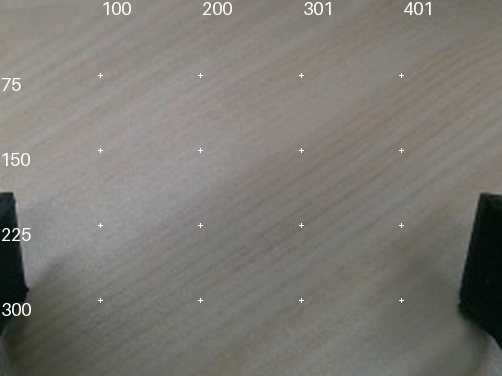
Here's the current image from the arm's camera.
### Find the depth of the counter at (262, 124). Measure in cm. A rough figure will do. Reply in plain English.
12cm or so.

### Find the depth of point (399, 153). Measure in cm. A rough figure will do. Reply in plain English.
12cm from the camera.

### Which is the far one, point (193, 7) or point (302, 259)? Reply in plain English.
Point (193, 7) is deeper.

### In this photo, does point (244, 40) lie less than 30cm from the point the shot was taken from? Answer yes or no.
yes

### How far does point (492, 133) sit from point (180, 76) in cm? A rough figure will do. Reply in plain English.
I'd say 8cm.

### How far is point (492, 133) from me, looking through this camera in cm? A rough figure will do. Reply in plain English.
It's 12cm away.

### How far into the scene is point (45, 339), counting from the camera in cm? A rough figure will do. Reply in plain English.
9cm from the camera.

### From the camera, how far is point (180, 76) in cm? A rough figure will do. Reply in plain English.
Maybe 13cm.

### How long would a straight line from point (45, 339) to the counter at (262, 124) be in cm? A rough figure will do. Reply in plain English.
approx 7cm

